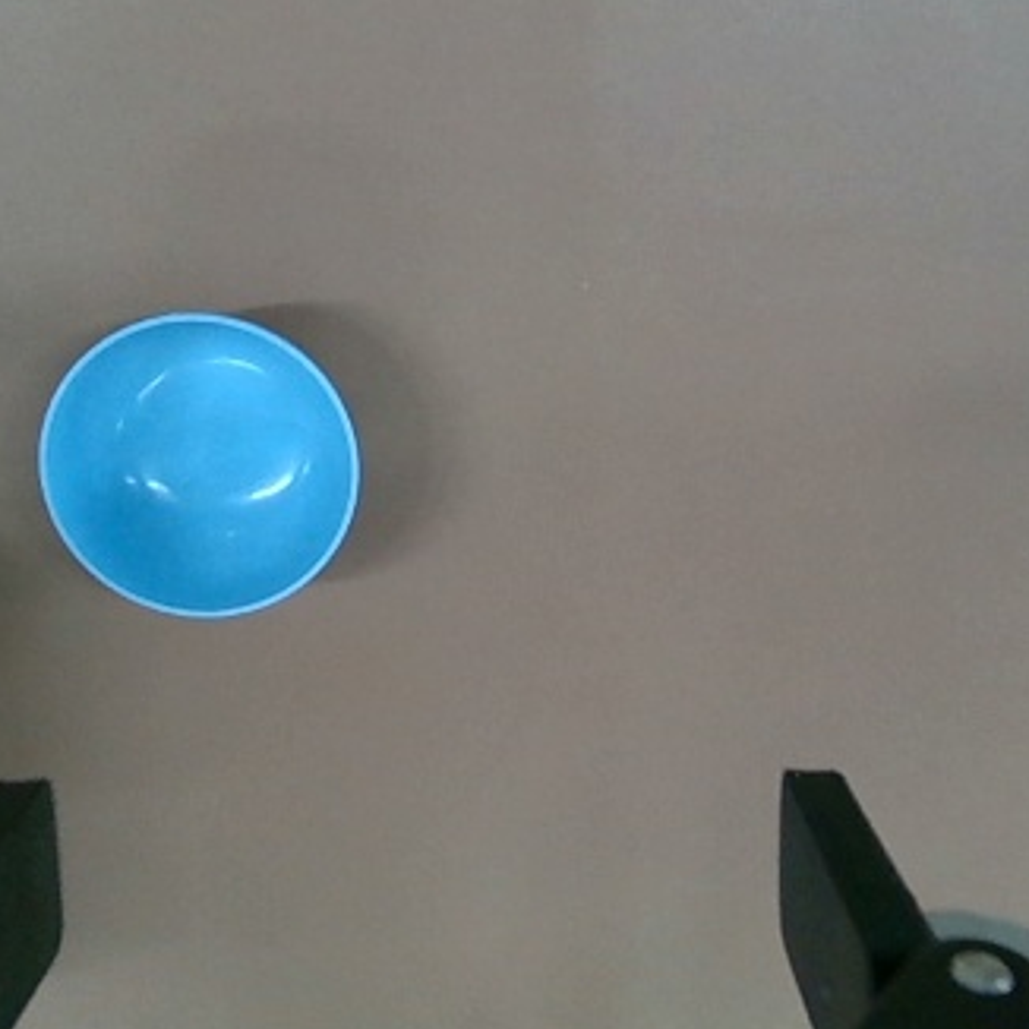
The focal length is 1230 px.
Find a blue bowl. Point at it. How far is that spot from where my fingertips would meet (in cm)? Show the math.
Where the fingertips would meet: at (425, 798), depth ≈ 16.4 cm
Blue bowl: at (200, 449), depth ≈ 56.2 cm
Forward = object depth − fingertip depth = 56.2 − 16.4 = 39.8 cm
Right of the fingertips ≈ -12.8 cm
Down from the fingertips ≈ -1.0 cm
Distance = √(forward² + right² + down²) = √(39.8² + (-12.8)² + (-1.0)²) = 41.8 cm
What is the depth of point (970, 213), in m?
0.56
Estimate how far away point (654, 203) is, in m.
0.55
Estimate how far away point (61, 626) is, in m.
0.59
